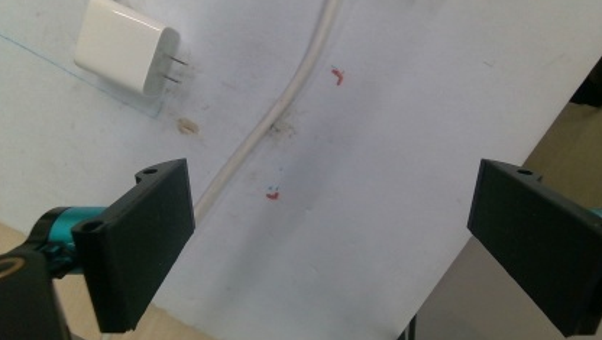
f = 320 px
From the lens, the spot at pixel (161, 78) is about 215 mm away.
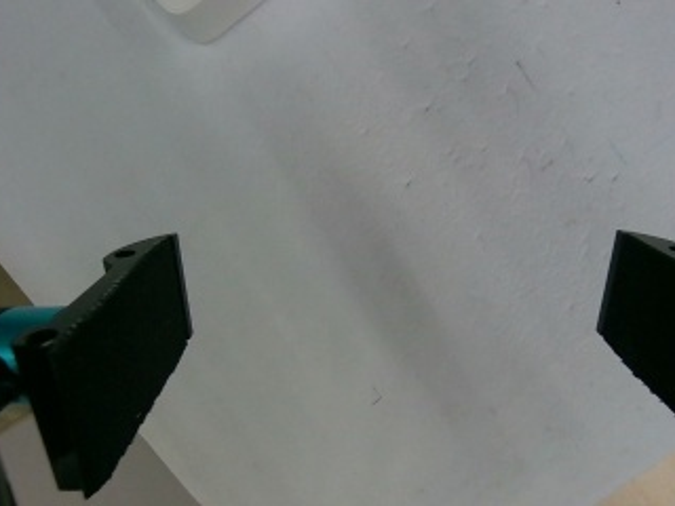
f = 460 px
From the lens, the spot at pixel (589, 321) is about 201 mm away.
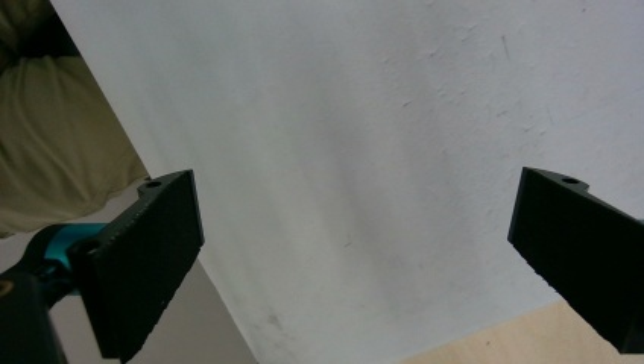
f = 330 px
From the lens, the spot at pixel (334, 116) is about 206 mm away.
